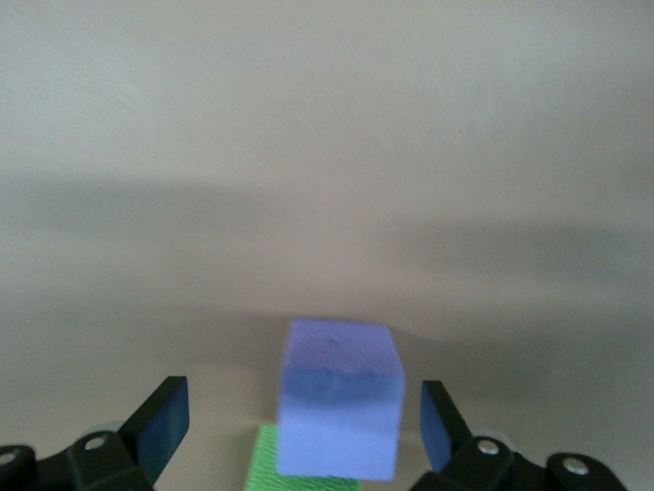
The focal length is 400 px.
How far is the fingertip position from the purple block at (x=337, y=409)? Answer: Roughly 29 mm.
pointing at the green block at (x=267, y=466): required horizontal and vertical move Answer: Jog 27 mm left and 72 mm down.
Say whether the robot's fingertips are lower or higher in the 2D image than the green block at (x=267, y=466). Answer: In the 2D image, the robot's fingertips appear higher than the green block at (x=267, y=466).
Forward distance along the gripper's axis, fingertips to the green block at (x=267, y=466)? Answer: 63 mm forward.
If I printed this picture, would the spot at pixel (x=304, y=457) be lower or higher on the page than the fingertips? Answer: In the picture, the spot at pixel (x=304, y=457) appears lower than the fingertips.
